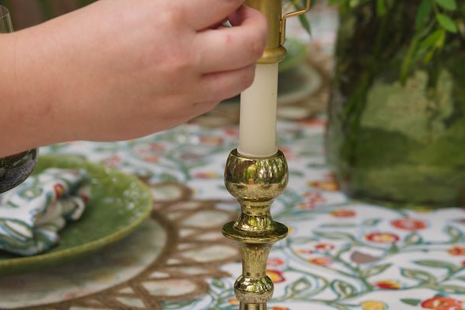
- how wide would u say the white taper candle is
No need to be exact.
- ~22 millimeters.
